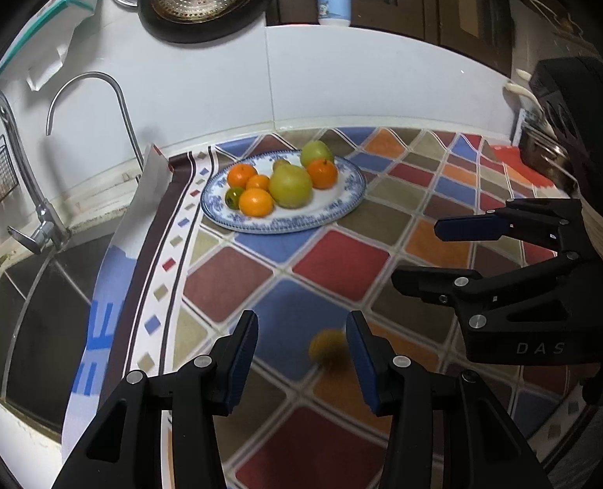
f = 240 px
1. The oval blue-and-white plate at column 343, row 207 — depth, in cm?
around 25.7 centimeters
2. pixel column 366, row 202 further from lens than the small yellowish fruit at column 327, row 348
yes
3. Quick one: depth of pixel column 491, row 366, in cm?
around 12.2 centimeters
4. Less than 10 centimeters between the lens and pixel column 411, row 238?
no
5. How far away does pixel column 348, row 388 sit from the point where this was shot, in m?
around 0.132 meters
